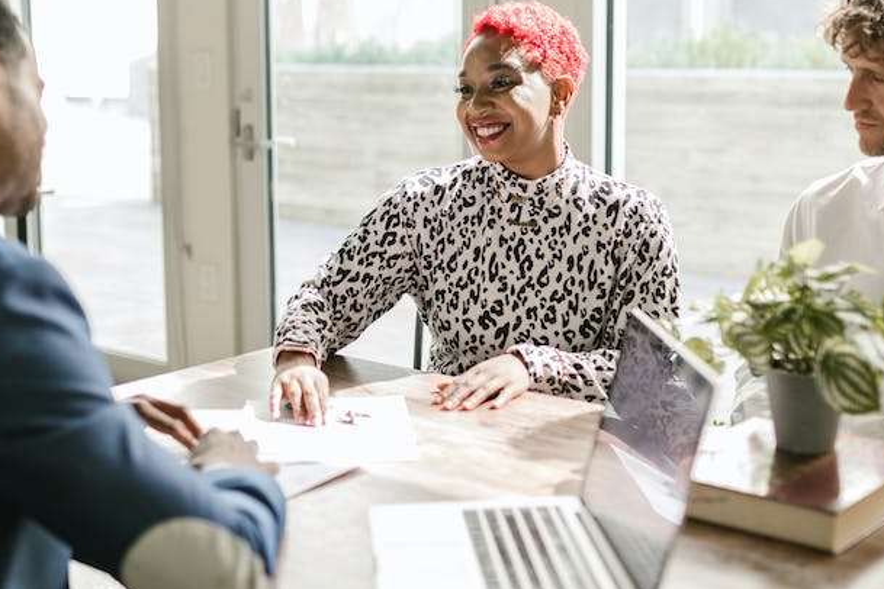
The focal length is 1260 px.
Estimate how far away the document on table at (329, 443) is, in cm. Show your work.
Edges: (203, 424), (413, 424)
Real size: about 26.7 cm
Size in pixels = 413 - 203 = 210 px
Depth = focal length * real size / size in pixels = 1260 * 26.7 / 210 = 160.2 cm
